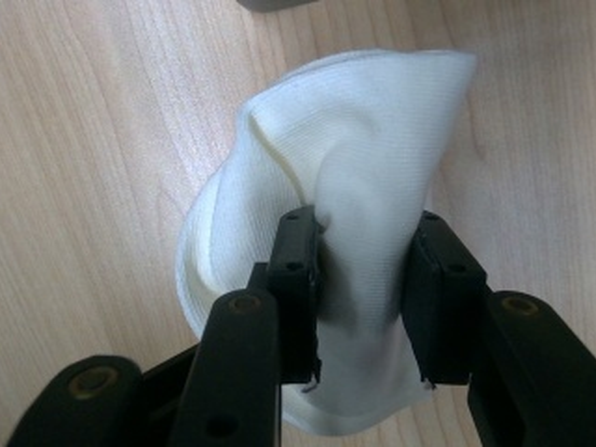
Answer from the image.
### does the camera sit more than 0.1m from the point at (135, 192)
yep

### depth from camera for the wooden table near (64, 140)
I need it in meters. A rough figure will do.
about 0.17m

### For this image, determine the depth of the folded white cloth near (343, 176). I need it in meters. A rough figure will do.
about 0.09m

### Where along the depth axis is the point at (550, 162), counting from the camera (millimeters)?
about 156mm

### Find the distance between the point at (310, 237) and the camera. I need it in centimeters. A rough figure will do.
about 9cm

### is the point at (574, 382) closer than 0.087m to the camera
yep

